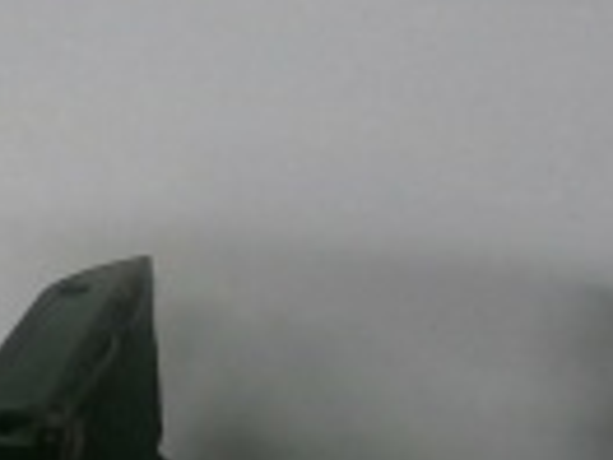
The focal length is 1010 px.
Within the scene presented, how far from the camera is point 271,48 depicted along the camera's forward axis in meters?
0.146

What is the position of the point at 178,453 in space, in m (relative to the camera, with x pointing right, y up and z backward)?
(-0.015, -0.026, -0.116)

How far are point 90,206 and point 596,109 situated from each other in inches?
2.68

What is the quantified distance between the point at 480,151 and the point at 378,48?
2.3 centimetres

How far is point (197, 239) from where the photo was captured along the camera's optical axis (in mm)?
129

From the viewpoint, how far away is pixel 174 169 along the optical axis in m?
0.135

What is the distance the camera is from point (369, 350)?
119mm

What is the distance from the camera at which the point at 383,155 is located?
0.134m

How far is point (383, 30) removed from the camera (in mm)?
146

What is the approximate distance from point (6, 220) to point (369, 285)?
49mm

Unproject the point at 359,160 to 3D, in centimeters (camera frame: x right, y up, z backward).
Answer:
(0.7, 0.9, -13.4)

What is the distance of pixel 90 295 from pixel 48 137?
58 mm

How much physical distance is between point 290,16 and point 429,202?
38mm

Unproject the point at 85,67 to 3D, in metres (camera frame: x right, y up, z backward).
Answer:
(-0.032, 0.023, -0.147)

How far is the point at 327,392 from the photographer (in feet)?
0.382

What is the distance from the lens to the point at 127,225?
5.16 inches

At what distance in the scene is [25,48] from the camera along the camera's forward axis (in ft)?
0.491
